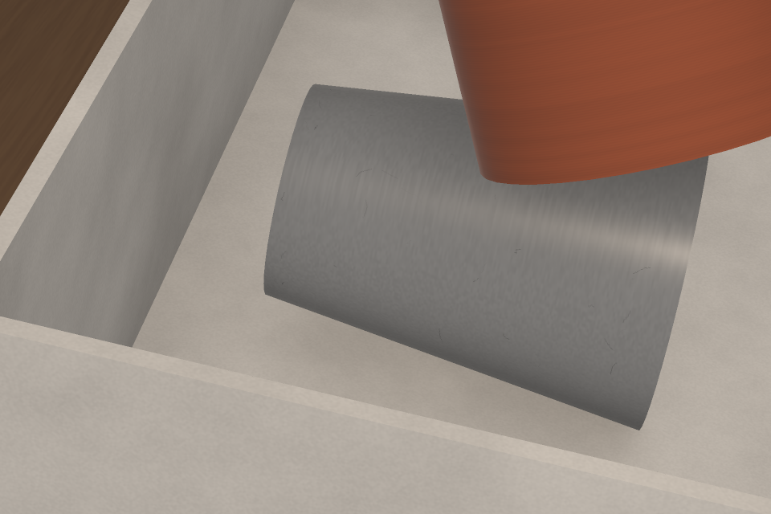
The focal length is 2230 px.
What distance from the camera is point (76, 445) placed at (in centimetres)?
42.2

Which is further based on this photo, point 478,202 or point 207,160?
point 207,160

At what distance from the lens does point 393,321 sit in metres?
0.576

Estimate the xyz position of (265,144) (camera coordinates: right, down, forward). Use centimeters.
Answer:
(-3.7, -3.5, 68.8)

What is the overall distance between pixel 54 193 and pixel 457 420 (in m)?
0.170

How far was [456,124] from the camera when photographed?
572 millimetres

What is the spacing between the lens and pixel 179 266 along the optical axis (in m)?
0.631

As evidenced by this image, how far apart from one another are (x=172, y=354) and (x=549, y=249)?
0.111 m

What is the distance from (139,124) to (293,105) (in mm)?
177

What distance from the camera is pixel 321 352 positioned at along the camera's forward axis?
1.999ft

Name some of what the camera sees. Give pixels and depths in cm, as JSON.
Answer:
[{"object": "cup", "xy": [481, 250], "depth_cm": 55.9}]

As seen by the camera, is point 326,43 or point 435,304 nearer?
point 435,304

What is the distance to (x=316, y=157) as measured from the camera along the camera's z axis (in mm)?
568

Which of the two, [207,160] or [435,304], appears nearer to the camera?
[435,304]

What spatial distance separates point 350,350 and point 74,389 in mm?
203

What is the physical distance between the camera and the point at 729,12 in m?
0.487

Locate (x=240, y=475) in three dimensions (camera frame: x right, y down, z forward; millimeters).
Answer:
(-27, 41, 419)

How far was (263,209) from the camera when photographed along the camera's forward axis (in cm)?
66.0
